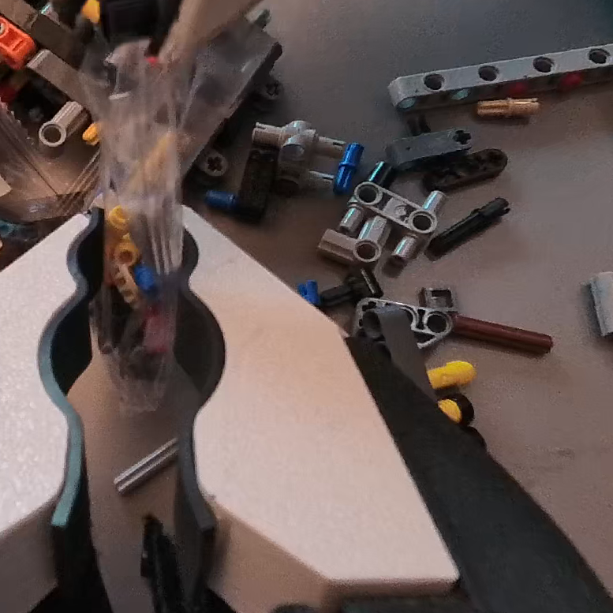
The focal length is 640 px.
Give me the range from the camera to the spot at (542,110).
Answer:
approximately 215 mm
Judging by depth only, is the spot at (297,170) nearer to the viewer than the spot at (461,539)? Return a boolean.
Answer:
false
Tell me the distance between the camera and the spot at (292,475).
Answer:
approximately 76 mm
